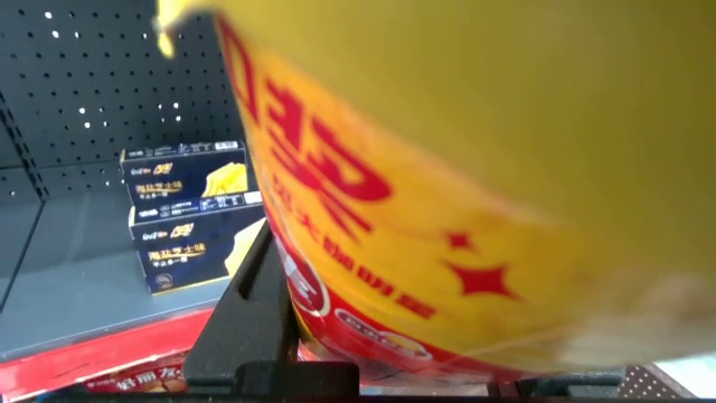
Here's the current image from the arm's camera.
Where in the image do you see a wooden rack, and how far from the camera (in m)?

I can't tell, because I don't see any wooden rack.

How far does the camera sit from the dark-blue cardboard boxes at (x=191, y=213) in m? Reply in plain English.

About 0.406 metres.

